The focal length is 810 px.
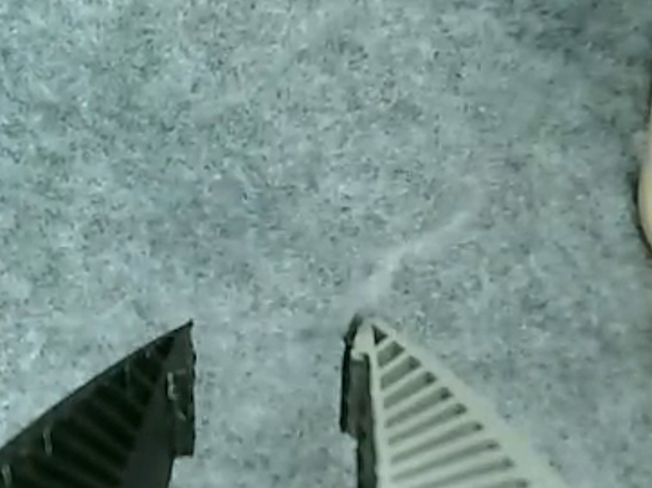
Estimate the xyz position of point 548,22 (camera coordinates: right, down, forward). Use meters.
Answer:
(0.040, -0.041, 0.154)

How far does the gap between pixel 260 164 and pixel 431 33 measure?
40 mm

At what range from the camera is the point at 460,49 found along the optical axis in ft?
0.501

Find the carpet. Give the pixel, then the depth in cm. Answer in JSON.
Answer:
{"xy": [26, 67], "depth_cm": 14.6}

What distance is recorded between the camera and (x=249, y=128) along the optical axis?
15.0cm

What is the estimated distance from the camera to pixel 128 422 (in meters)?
0.107

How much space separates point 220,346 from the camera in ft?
0.498

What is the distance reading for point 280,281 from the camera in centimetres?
15.2

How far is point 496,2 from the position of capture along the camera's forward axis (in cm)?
15.3

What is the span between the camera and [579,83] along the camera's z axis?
155 mm

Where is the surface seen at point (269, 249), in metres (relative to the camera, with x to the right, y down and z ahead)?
(-0.011, 0.001, 0.152)

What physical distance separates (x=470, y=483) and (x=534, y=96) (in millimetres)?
82

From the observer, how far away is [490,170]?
15.4 cm

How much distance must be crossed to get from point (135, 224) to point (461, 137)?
0.205 ft

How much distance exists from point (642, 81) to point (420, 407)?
82 millimetres
